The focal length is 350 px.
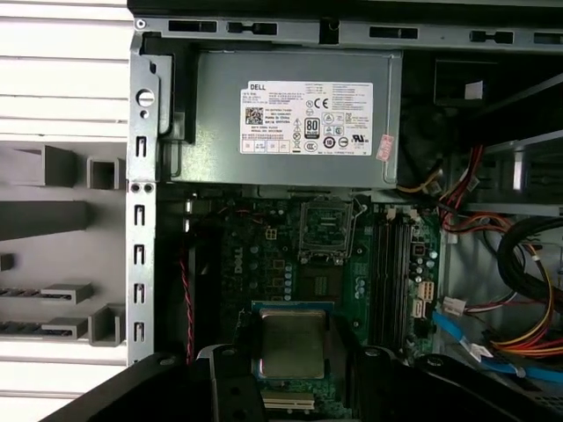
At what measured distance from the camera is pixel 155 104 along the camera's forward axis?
0.190 meters

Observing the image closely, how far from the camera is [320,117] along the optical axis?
0.205 meters

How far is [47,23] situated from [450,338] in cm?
53.5

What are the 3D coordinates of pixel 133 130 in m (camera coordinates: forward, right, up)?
(0.191, -0.081, 0.048)

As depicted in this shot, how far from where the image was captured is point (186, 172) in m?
0.207

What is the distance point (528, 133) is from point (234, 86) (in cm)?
21.5

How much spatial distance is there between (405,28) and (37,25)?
372mm

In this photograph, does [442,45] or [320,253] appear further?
[320,253]

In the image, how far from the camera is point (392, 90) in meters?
0.204

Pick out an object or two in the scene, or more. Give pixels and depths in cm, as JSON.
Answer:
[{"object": "green motherboard", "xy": [264, 263], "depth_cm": 35.1}, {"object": "metal-framed socket", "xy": [327, 229], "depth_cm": 34.9}, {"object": "grey power supply", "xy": [296, 114], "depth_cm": 20.5}, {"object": "cpu", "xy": [292, 338], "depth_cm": 16.0}]

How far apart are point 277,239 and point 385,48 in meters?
0.202

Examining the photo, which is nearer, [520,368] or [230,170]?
[230,170]

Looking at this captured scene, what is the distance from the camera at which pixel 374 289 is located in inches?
13.85

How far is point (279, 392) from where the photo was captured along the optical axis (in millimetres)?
353

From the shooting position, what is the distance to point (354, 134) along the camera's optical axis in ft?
0.674

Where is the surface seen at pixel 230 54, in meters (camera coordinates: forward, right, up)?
(0.202, -0.029, 0.095)

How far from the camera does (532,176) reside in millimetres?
351

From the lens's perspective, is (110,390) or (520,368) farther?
(520,368)
